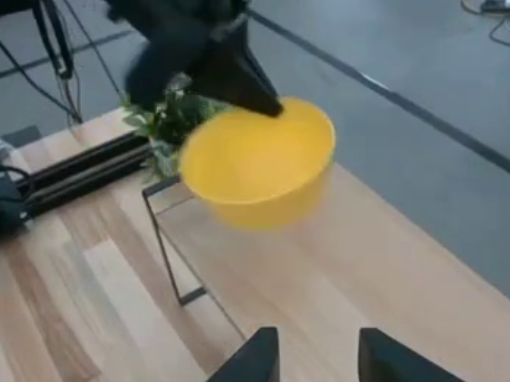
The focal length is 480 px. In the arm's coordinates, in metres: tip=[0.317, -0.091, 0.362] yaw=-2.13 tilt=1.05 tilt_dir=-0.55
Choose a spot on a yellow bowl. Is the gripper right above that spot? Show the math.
Yellow bowl: pixel (257, 157)
Going straight down, the gripper lands: below the picture
Gap right in the picture ≈ -0.025 m
Gap up in the picture ≈ 0.272 m
Picture right, in the arm's axes = (cos(yaw), sin(yaw)) = (cos(-2.13), sin(-2.13)) = (-0.531, -0.848)
Picture up, in the arm's axes = (-sin(yaw), cos(yaw)) = (0.848, -0.531)
Move = gap right × picture right + gap up × picture up = -0.025 × (-0.531, -0.848) + 0.272 × (0.848, -0.531) = (0.244, -0.123) m
Target = tip + move = (0.317, -0.091) + (0.244, -0.123) = (0.561, -0.214) m
Distance to move = √(0.244² + (-0.123)²) = 0.273 m
Lined up (within 0.02 m)? 0.273 ≥ 0.02, so no
